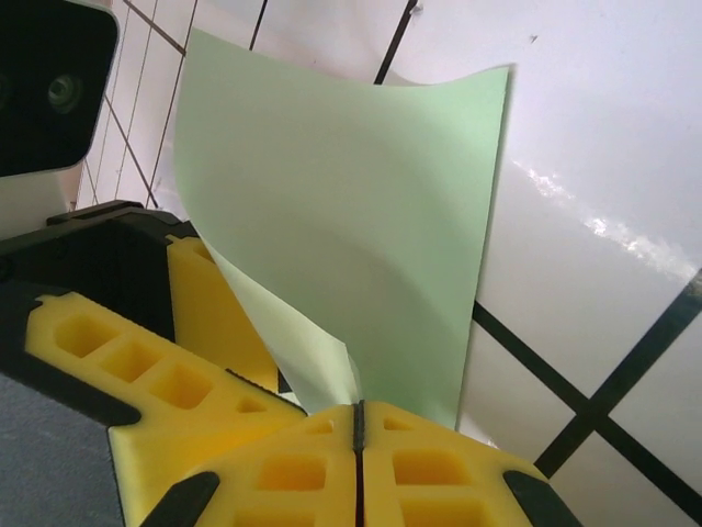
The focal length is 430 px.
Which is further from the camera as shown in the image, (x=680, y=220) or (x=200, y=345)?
(x=200, y=345)

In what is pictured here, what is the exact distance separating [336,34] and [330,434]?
0.441 ft

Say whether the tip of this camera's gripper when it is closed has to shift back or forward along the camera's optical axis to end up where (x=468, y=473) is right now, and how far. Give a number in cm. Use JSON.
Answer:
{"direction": "back", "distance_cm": 3.0}

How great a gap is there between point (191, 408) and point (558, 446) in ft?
0.249

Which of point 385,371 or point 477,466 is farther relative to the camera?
point 385,371

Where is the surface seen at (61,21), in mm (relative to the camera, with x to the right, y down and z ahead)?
(-62, -53, 92)

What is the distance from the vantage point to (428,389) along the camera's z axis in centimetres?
10.5

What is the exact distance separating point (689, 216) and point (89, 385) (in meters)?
0.109

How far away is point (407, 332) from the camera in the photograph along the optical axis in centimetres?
10.8

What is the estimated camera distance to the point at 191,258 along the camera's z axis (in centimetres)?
13.0

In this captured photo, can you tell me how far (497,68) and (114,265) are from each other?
4.85 inches

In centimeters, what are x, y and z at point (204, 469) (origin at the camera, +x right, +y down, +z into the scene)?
(-2.2, 3.1, 6.5)

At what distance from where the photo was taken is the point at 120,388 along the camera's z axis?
8.1 centimetres

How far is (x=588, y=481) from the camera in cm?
8.1

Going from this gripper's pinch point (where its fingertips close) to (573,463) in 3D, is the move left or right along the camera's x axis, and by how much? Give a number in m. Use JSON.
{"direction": "right", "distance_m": 0.041}

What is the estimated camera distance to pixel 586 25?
8.6cm

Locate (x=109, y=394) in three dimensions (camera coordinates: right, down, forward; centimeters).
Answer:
(-4.4, 2.3, 7.9)

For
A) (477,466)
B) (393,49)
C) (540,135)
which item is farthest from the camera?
(393,49)

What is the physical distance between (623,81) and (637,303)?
0.041 metres

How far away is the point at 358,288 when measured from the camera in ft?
0.367

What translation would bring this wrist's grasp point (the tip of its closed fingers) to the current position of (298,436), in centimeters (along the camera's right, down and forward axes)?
(-1.1, -0.5, -1.8)

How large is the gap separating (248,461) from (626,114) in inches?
3.55

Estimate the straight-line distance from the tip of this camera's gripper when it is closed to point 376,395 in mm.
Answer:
12

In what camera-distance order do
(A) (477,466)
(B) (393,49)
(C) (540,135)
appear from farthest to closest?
1. (B) (393,49)
2. (C) (540,135)
3. (A) (477,466)

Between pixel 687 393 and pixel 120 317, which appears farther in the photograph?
pixel 120 317

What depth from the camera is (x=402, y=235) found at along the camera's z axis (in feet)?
0.373

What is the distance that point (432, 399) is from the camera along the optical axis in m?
0.105
